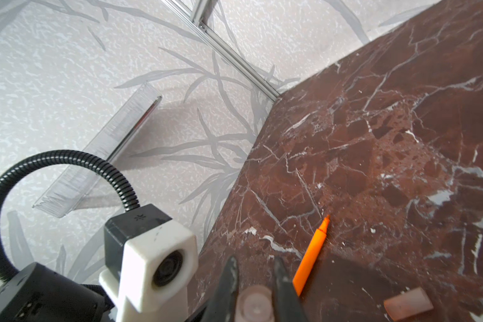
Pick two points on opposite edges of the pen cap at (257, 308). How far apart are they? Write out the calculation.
Actual size ~ 1.1 cm
Edge pixels: (235, 308), (272, 308)
Size in the image = 272 - 235 = 37 px
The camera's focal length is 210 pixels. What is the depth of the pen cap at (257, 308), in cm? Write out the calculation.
Distance from the camera = focal length * actual size / size in the image = 210 * 1.1 / 37 = 6.2 cm
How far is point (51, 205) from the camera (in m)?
0.45
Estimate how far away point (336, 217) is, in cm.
31.6
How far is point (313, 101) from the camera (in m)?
0.58
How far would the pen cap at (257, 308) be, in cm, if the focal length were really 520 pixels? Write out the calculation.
Distance from the camera = focal length * actual size / size in the image = 520 * 1.1 / 37 = 15.5 cm
